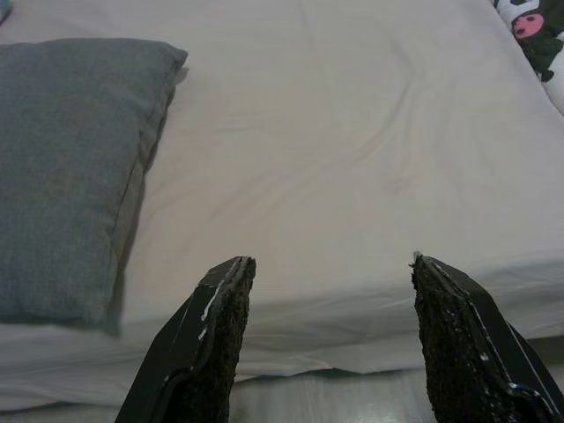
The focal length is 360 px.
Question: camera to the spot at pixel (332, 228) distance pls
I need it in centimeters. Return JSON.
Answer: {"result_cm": 42.4}

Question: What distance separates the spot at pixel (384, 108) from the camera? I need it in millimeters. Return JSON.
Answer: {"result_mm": 521}

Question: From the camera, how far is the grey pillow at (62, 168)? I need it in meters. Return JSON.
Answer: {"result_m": 0.358}

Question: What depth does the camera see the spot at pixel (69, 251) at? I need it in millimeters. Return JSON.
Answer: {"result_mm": 323}

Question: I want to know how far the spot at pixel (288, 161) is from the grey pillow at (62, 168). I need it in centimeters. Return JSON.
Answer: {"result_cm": 26.0}

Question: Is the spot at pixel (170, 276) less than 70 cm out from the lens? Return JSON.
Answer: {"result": true}

